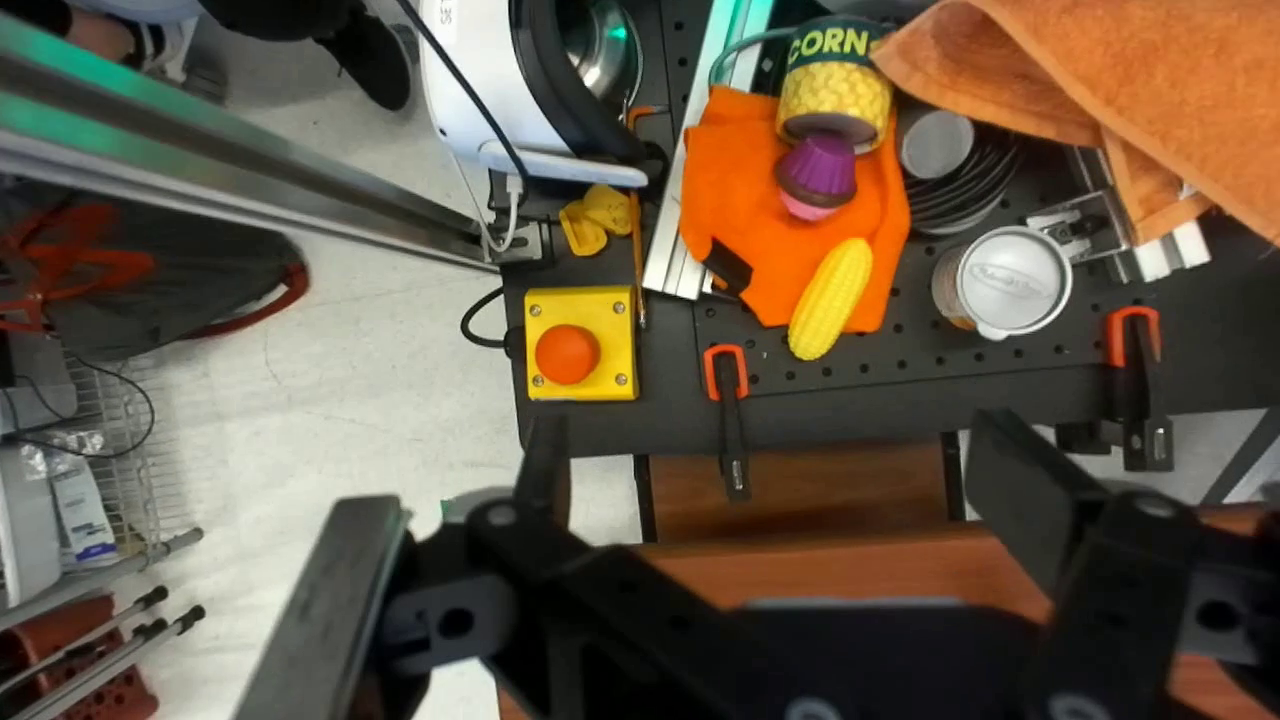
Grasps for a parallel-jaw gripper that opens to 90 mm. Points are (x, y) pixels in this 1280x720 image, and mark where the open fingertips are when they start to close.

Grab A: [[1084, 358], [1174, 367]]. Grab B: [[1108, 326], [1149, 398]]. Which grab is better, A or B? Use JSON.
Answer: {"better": "A", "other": "too_narrow"}

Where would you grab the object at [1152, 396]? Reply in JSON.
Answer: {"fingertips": [[1092, 396], [1171, 370]]}

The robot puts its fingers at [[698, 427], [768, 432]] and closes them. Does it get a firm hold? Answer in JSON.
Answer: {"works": true}

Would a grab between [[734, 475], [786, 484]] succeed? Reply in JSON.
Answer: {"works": false, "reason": "finger_hits_object"}

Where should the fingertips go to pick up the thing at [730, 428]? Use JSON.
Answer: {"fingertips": [[707, 422], [758, 421]]}

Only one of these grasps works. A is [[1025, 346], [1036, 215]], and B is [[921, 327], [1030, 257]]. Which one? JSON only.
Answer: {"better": "A", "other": "finger_hits_object"}

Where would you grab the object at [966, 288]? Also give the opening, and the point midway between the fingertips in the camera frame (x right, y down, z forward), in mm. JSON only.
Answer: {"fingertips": [[992, 352], [995, 214]], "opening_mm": 89, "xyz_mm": [228, -50, 475]}

